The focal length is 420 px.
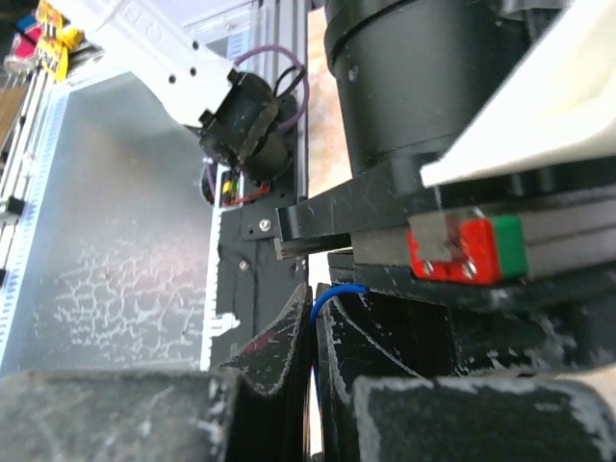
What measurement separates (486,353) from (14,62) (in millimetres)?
2603

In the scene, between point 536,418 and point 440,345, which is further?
point 440,345

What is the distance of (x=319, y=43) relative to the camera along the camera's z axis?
579mm

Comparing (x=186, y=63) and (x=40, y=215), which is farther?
(x=40, y=215)

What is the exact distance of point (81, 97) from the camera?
0.77 metres

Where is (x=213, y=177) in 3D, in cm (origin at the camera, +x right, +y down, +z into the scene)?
(-12.6, -7.2, 56.5)

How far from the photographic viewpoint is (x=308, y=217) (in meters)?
0.12

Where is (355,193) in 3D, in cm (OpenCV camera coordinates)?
(0.9, -0.7, 8.1)

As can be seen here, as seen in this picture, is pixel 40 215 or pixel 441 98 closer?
pixel 441 98

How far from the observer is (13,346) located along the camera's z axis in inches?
23.97

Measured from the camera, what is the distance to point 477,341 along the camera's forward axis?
72mm

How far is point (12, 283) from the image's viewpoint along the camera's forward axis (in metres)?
0.66

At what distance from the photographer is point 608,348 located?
0.166 feet

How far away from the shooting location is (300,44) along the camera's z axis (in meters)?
0.59

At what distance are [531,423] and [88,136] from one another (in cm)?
80.8

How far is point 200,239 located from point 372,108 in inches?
18.66

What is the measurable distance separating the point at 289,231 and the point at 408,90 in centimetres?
5.9
